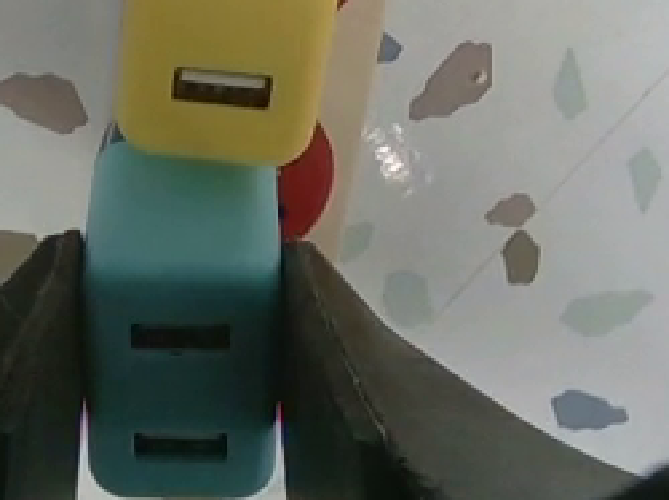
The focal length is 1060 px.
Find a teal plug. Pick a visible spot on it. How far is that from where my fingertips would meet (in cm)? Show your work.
Where the fingertips would meet: at (182, 265), depth ≈ 14.9 cm
Teal plug: at (180, 290), depth ≈ 12.8 cm
Ahead = object depth − fingertip depth = 12.8 − 14.9 = -2.1 cm
Right of the fingertips ≈ 0.0 cm
Down from the fingertips ≈ 0.0 cm
Total distance = √(ahead² + right² + down²) = √((-2.1)² + 0.0² + 0.0²) = 2.1 cm
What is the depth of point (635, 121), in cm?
22.1
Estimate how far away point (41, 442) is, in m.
0.10
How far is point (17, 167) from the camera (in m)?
0.22
